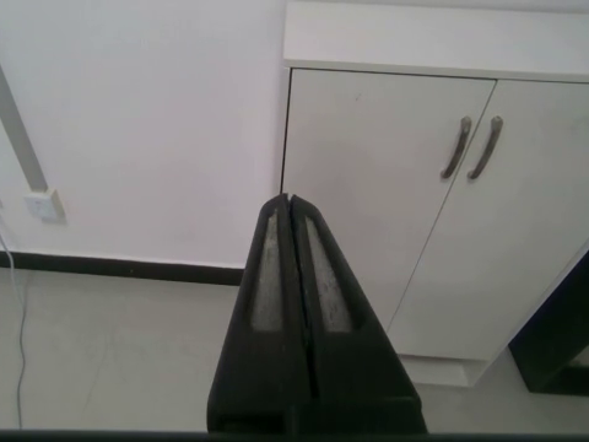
Input: Give me the range from the camera to the spot at column 336, row 50. Give it in centimeters.
Output: About 43.9cm from the camera.
Input: Give me the range from the camera to the spot at column 1, row 251. Give it in centimeters.
Output: About 96.7cm from the camera.
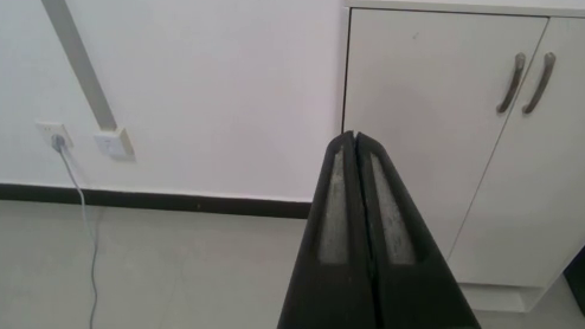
Input: Give me the range from the camera to the spot at column 447, row 37. Give it in centimeters.
Output: About 42.5cm from the camera.
Input: Give me the range from the camera to the spot at column 531, row 79. Give it in centimeters.
Output: About 45.1cm from the camera.
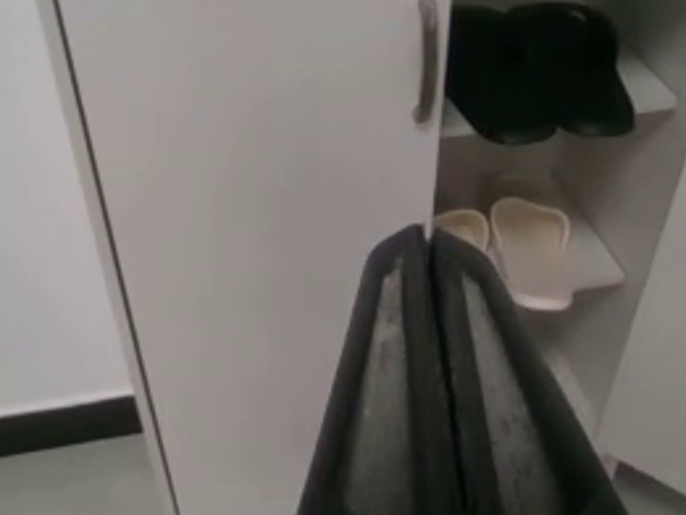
Input: Give me the range from the camera to the spot at column 235, row 22. Give it in centimeters.
Output: About 47.2cm from the camera.
Input: Give me the range from the camera to the spot at column 206, row 145. Give it in centimeters.
Output: About 51.5cm from the camera.
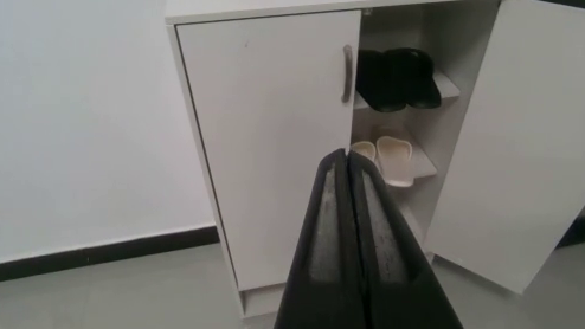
Input: Give me the range from the camera to the spot at column 64, row 123. Give it in centimeters.
Output: About 75.8cm from the camera.
Input: Give me the range from the camera to the spot at column 108, row 124. Give it in centimeters.
Output: About 77.6cm from the camera.
